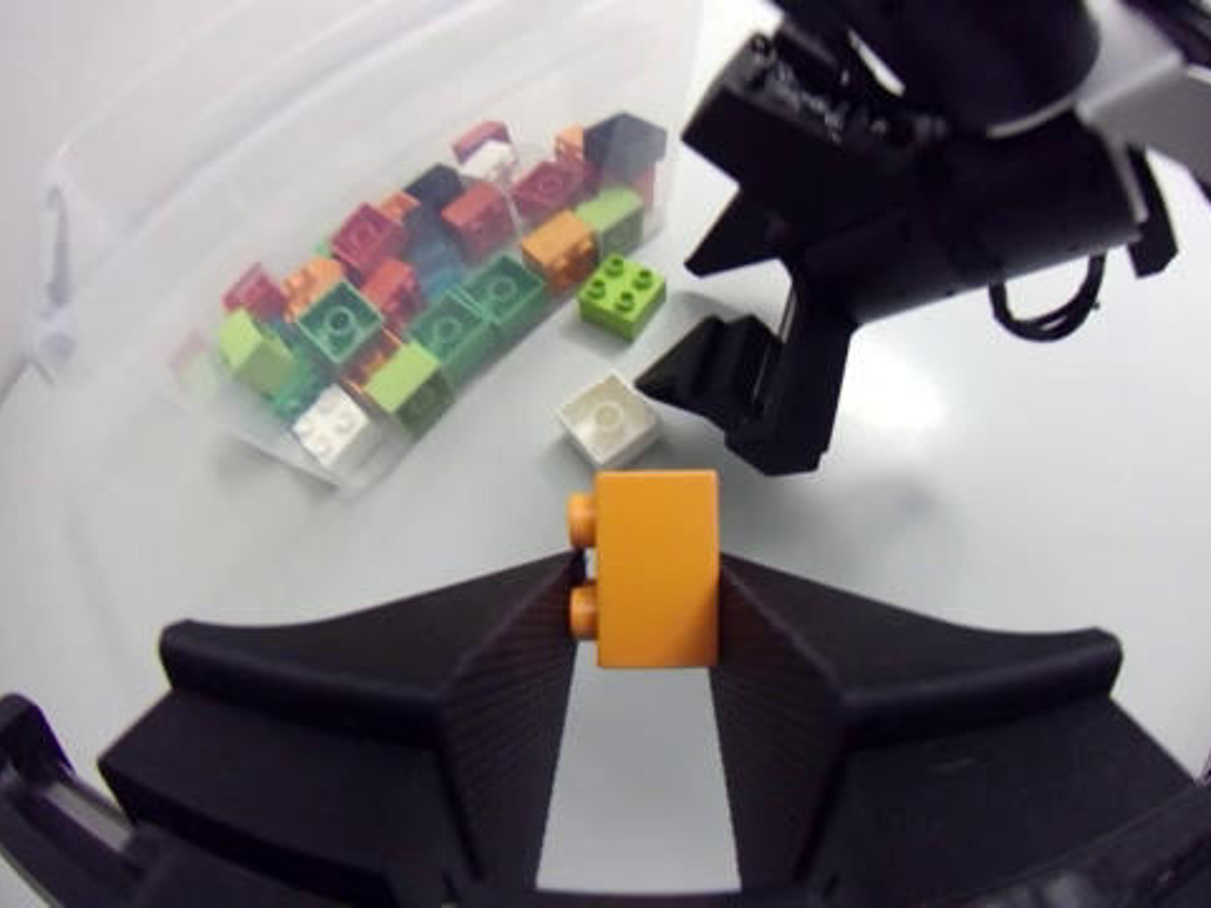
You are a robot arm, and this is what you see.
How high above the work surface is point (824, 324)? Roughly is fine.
3 in
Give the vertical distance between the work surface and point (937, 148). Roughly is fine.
6 in
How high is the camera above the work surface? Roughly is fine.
9 in
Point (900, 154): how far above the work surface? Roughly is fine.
6 in
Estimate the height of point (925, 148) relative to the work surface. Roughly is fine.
6 in
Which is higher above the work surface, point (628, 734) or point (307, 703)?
Point (307, 703)
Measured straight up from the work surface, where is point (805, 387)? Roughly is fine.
3 in
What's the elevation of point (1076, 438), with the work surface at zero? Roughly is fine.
0 in
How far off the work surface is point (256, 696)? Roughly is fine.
7 in
